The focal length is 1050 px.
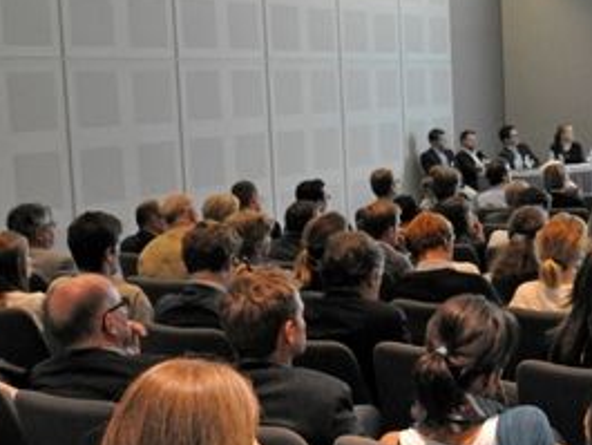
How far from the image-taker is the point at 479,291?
15.2 feet

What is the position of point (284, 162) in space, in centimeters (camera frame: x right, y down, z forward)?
(-11, -72, 1260)

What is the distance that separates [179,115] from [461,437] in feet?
29.5

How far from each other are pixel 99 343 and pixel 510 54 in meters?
14.3

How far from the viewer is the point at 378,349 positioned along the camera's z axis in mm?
3622

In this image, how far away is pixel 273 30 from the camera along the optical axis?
40.6 feet

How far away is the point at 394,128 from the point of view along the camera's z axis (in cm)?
1456

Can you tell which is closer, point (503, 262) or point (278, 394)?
point (278, 394)

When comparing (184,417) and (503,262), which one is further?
(503,262)

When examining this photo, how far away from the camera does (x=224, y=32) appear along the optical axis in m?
11.7

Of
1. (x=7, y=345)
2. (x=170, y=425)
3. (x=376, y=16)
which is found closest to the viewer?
(x=170, y=425)

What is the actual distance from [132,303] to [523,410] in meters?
2.22

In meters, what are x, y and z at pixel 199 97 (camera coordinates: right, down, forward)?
(-1.00, -1.34, 11.46)

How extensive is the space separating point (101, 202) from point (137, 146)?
711 mm

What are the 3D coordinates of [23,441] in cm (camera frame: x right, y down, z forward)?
(-76, 62, 314)

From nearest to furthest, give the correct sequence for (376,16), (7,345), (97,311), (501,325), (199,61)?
(501,325) < (97,311) < (7,345) < (199,61) < (376,16)

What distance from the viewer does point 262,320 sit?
297 centimetres

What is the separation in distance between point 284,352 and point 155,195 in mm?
8150

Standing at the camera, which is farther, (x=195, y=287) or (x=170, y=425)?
(x=195, y=287)

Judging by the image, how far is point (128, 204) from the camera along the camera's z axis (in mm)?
10718

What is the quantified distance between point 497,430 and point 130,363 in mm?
1283

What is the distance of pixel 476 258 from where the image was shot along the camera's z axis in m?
6.50

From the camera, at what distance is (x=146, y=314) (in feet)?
14.6
